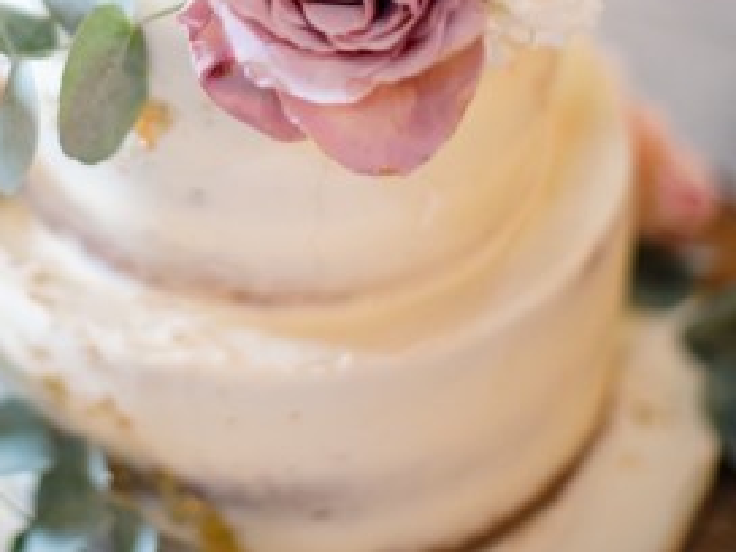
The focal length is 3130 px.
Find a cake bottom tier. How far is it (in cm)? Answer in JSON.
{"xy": [331, 377], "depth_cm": 97.4}
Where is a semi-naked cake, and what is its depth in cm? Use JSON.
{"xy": [234, 225], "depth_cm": 97.4}
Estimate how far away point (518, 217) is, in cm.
102.9
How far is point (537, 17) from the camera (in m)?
0.89
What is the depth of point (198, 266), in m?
0.99
